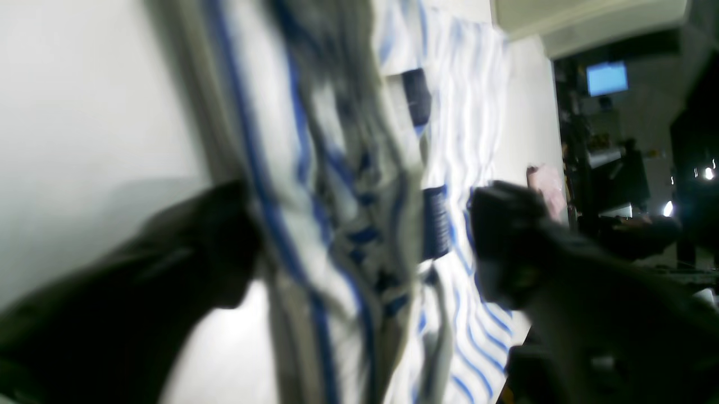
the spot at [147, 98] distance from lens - 77 mm
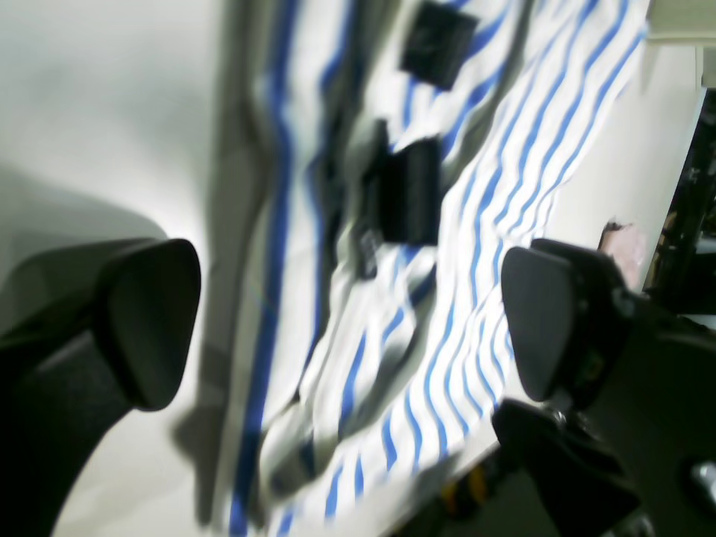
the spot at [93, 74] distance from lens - 83 mm
